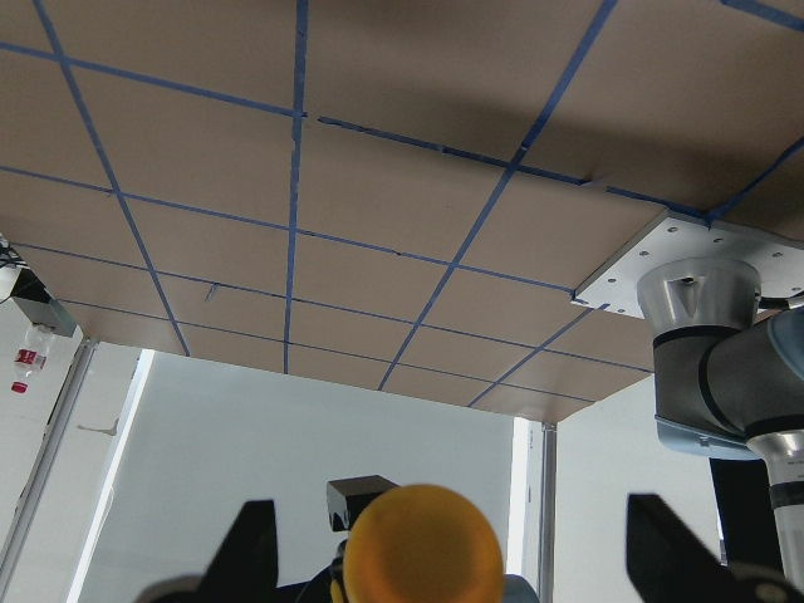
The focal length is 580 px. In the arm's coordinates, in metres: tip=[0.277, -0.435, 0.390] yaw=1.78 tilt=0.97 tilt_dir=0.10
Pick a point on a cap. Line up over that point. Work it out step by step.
Cap: pixel (425, 548)
Spot straight below the gripper: above the picture
Offset right in the picture: about -0.005 m
Offset up in the picture: about -0.017 m
Picture right, in the arm's axes = (cos(yaw), sin(yaw)) = (cos(1.78), sin(1.78)) = (-0.208, 0.978)
Picture up, in the arm's axes = (-sin(yaw), cos(yaw)) = (-0.978, -0.208)
Move = offset right * picture right + offset up * picture up = -0.005 * (-0.208, 0.978) + (-0.017) * (-0.978, -0.208) = (0.018, -0.001) m
New position = tip + move = (0.277, -0.435) + (0.018, -0.001) = (0.295, -0.436) m
Distance to move = sqrt(0.018^2 + (-0.001)^2) = 0.018 m
Lined up before the move (within 0.02 m)? 0.018 < 0.02, so yes
